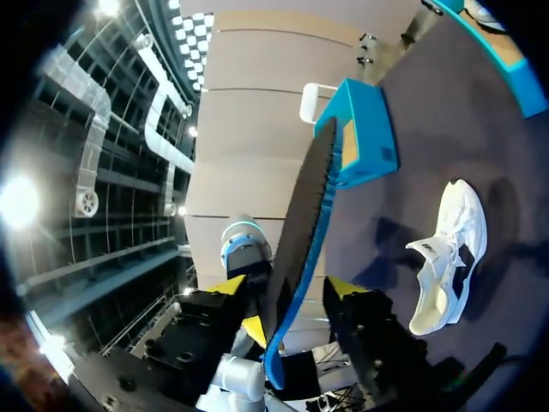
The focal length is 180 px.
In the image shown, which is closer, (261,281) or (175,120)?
(261,281)

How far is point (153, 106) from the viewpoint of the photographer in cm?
297.7

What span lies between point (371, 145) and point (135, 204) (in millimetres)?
5460

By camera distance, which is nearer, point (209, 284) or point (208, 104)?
point (208, 104)

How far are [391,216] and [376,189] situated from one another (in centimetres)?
12.2

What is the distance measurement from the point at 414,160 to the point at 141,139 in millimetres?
4979

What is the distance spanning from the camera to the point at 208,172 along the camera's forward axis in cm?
173.4

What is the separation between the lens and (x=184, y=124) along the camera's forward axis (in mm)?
4792

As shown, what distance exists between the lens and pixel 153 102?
9.320ft

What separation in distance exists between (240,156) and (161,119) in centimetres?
411.1

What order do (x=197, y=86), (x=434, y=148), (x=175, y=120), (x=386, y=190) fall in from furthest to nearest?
1. (x=175, y=120)
2. (x=197, y=86)
3. (x=386, y=190)
4. (x=434, y=148)

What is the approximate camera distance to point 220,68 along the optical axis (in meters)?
1.459

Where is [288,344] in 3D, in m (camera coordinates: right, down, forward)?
(0.026, 1.650, 1.792)

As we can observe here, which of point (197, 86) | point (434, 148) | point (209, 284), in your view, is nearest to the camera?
point (434, 148)

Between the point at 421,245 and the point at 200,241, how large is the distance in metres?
1.879

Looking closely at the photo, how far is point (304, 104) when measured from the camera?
1601 mm

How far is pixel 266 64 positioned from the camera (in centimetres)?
151.1

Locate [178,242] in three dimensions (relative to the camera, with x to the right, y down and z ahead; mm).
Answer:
(-4038, 1176, 5849)

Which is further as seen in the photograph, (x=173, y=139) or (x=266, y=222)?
(x=173, y=139)

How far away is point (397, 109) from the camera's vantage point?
402 mm

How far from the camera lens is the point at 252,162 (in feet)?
6.086

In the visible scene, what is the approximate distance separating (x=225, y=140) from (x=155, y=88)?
3.434m

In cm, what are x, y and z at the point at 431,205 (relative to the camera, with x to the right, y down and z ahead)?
(33.5, -1.3, 32.1)
